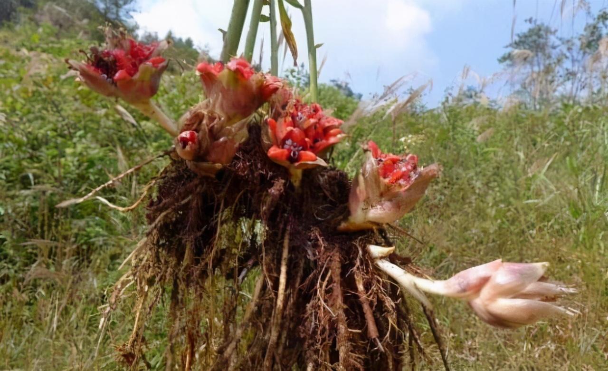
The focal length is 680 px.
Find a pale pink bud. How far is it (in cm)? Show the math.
Pixel: (504, 292)
Opposite edges: (414, 282), (575, 311)
Span in pixels = √((575 - 414)² + (311 - 282)²) = 164 px
Actual span ≈ 10.4 cm
Distance from the camera = focal length × actual span / span in pixels = 680 × 10.4 / 164 = 43.1 cm
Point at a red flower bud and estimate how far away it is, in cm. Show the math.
Pixel: (124, 69)
Opposite edges: (71, 67), (166, 65)
Span in pixels = √((166 - 71)² + (67 - 65)²) = 95 px
Actual span ≈ 6.9 cm
Distance from the camera = focal length × actual span / span in pixels = 680 × 6.9 / 95 = 49.4 cm
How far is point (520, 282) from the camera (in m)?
0.425
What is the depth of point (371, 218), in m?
0.499
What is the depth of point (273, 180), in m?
0.513
